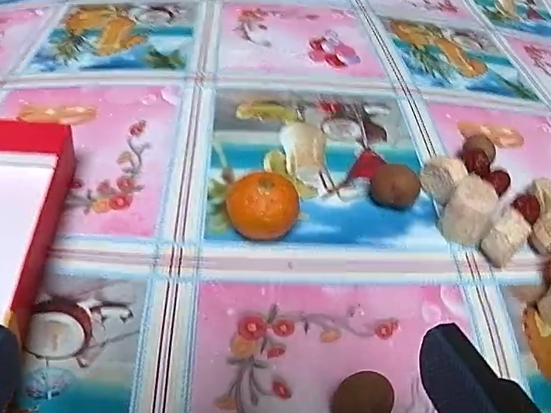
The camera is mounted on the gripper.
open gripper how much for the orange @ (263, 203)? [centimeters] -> That'd be about 3.2 centimeters.
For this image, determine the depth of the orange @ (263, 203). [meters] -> It's roughly 0.200 meters from the lens.
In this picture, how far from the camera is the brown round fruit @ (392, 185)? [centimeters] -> It's 21.6 centimeters away.
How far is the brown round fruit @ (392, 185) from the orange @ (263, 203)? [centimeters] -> Around 6.7 centimeters.
